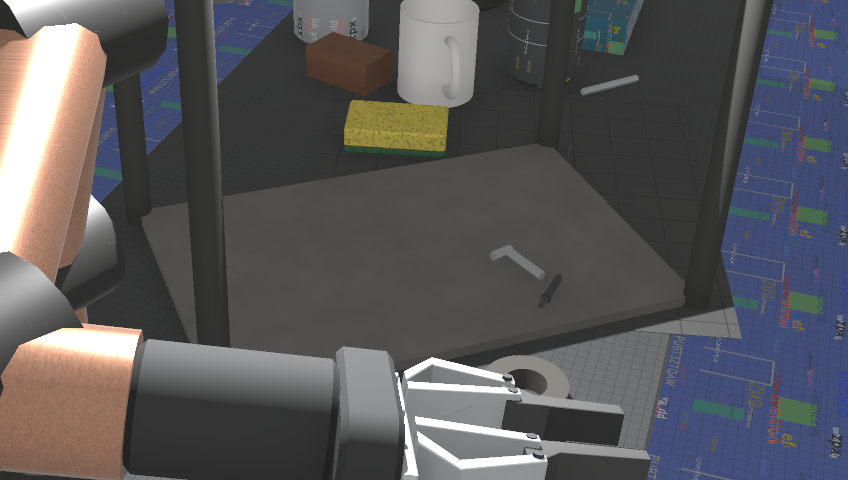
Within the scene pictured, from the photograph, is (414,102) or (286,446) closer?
(286,446)

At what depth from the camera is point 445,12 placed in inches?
51.79

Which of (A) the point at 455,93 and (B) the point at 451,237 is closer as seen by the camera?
(B) the point at 451,237

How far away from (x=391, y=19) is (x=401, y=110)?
277 mm

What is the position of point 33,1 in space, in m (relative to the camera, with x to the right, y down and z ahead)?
(-0.184, -0.112, 0.592)

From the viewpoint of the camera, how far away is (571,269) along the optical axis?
104.4cm

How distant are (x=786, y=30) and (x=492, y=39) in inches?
86.05

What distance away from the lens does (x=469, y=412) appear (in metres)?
0.53

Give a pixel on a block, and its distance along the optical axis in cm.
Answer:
[348, 63], 130.0 cm

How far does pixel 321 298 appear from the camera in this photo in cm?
99.5

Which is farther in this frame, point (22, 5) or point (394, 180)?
point (394, 180)

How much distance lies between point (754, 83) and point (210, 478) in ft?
1.87

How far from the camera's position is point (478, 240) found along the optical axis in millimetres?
1074

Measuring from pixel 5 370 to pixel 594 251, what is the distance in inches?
26.64

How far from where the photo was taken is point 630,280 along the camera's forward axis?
1035 mm

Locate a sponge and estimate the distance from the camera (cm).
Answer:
(396, 129), 119.9 cm

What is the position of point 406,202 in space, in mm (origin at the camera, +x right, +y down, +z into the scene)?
(-16, -33, 1120)

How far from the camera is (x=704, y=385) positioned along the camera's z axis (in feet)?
7.00

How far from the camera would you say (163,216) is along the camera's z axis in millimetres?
1084
